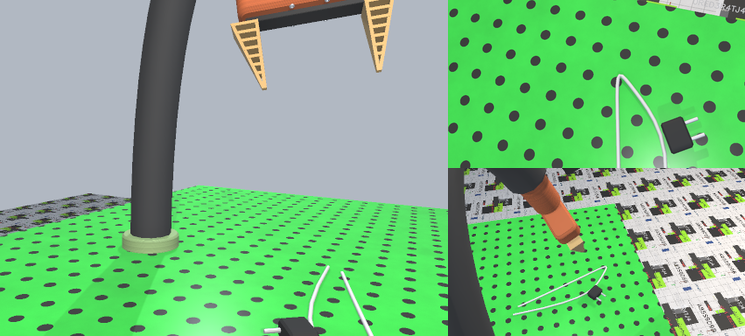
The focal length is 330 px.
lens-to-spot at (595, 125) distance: 410 millimetres
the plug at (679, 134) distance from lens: 364 millimetres
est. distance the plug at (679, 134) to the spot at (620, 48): 135 millimetres
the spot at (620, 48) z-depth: 428 millimetres
